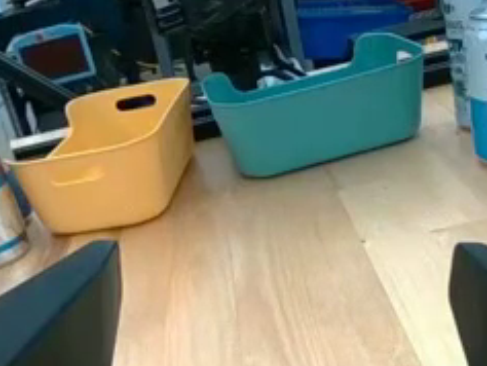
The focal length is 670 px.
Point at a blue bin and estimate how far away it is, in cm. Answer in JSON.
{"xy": [298, 124], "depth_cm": 59.8}
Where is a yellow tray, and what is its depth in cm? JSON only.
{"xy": [103, 186], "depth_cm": 56.4}
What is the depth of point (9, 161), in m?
0.578
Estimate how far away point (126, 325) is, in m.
0.444
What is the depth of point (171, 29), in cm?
57.3
